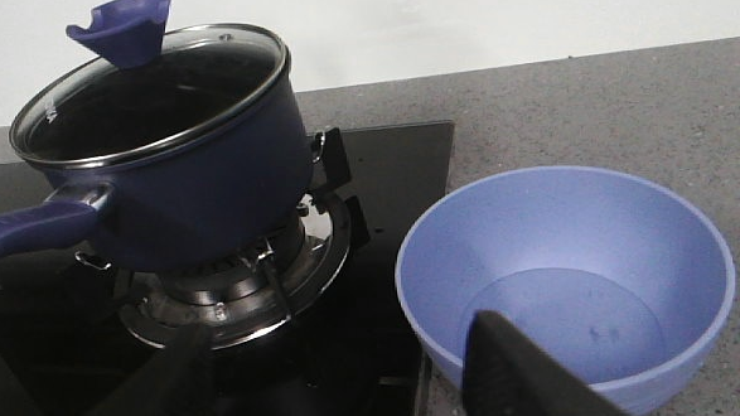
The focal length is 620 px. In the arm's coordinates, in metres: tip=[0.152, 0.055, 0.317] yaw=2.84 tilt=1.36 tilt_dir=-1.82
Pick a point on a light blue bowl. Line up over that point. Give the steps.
Light blue bowl: at (612, 272)
Going straight down, the gripper lands: below the picture
Gap right in the picture ≈ 0.112 m
Gap up in the picture ≈ 0.179 m
Picture right, in the arm's axes = (cos(yaw), sin(yaw)) = (cos(2.84), sin(2.84)) = (-0.955, 0.297)
Picture up, in the arm's axes = (-sin(yaw), cos(yaw)) = (-0.297, -0.955)
Move = gap right * picture right + gap up * picture up = 0.112 * (-0.955, 0.297) + 0.179 * (-0.297, -0.955) = (-0.160, -0.138) m
Target = tip + move = (0.152, 0.055) + (-0.160, -0.138) = (-0.008, -0.083) m
Length of the move = sqrt((-0.160)^2 + (-0.138)^2) = 0.211 m
Lined up before moving (within 0.02 m)? 0.211 >= 0.02, so no
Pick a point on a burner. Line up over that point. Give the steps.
Burner: at (245, 294)
Going straight down, the gripper lands: below the picture
Gap right in the picture ≈ -0.107 m
Gap up in the picture ≈ 0.225 m
Picture right, in the arm's axes = (cos(yaw), sin(yaw)) = (cos(2.84), sin(2.84)) = (-0.955, 0.297)
Picture up, in the arm's axes = (-sin(yaw), cos(yaw)) = (-0.297, -0.955)
Move = gap right * picture right + gap up * picture up = -0.107 * (-0.955, 0.297) + 0.225 * (-0.297, -0.955) = (0.035, -0.247) m
Target = tip + move = (0.152, 0.055) + (0.035, -0.247) = (0.187, -0.192) m
Length of the move = sqrt(0.035^2 + (-0.247)^2) = 0.249 m
Lined up before moving (within 0.02 m)? 0.249 >= 0.02, so no
